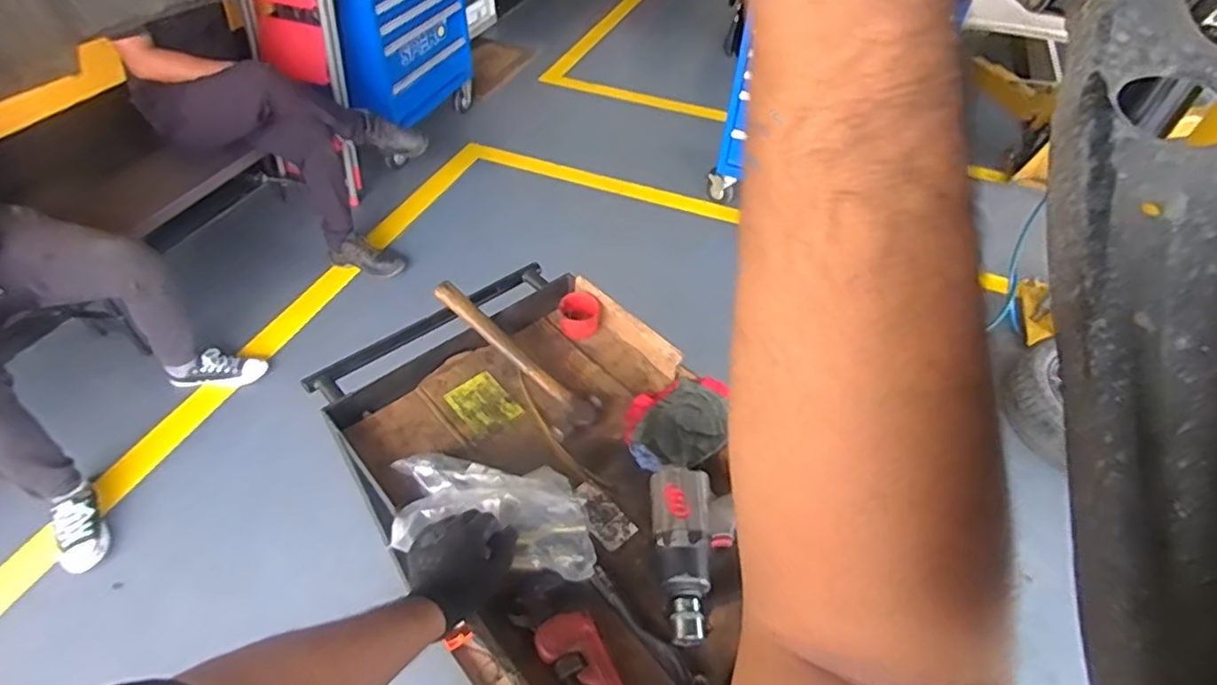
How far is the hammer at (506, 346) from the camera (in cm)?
96.1
